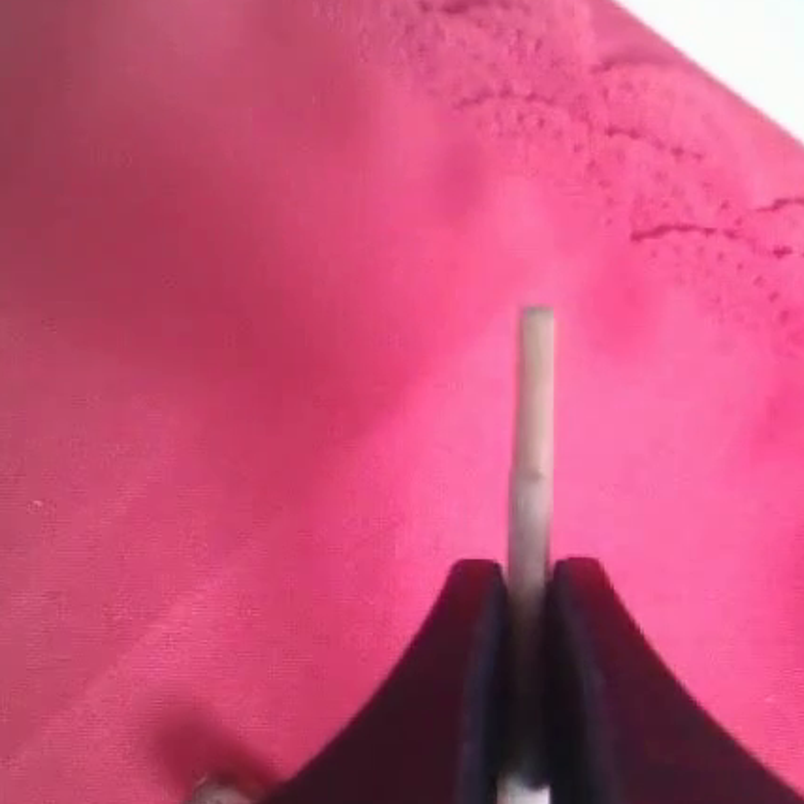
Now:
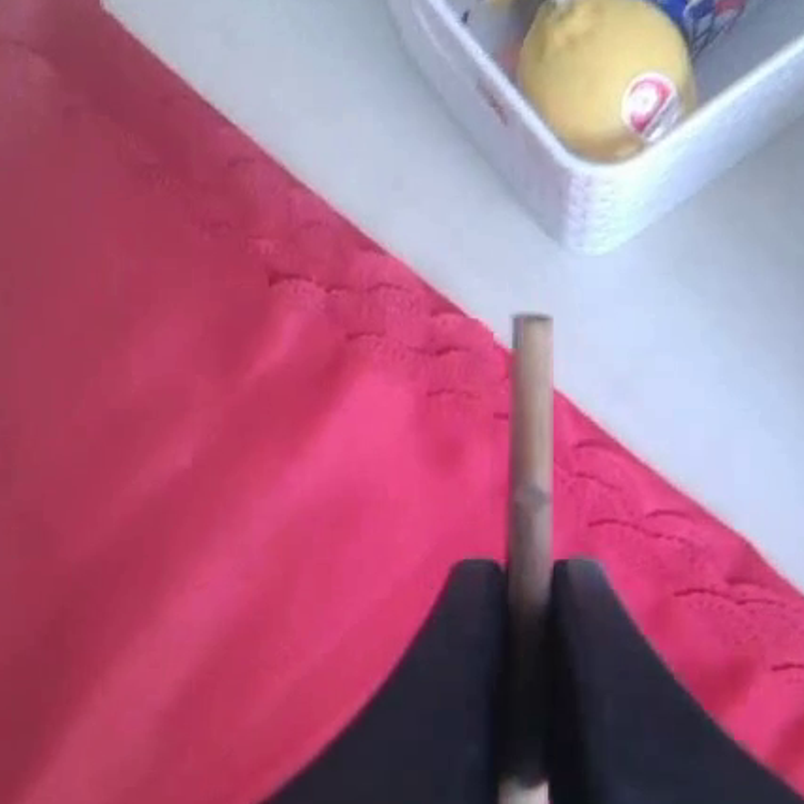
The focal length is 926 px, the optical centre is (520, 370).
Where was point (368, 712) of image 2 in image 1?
on the gripper
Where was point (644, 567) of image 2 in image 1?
[754, 319]
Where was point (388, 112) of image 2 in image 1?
out of view
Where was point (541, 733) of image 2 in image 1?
on the gripper
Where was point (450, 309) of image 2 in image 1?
out of view
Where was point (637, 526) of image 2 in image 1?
[738, 235]
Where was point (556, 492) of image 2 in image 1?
[566, 173]
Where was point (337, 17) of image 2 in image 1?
out of view
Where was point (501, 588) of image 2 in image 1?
on the gripper
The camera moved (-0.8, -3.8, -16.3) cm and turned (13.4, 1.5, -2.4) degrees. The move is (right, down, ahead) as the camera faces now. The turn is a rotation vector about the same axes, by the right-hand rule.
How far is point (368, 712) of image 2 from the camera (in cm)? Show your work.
Same point in image 1: it moves with the camera, so can't triangulate
Depth ≈ 8.2 cm
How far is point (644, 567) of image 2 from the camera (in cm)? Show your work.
Same point in image 1: (754, 319)
Lens distortion: small
With the camera's turn undone = (754, 319) rotated by (-13.4, -1.5, 2.4) degrees = (729, 547)
Disparity in x = 729 − 644 = 85 px
Pixels from centre = 729 − 520 = 209 px
Depth = (focal length × move right − pixels from centre × move ahead) / disparity = (926 × (-0.8) − 209 × (-16.3)) / 85 = (-740.8 − (-3406.7)) / 85 = 2665.9 / 85 = 31.4 cm
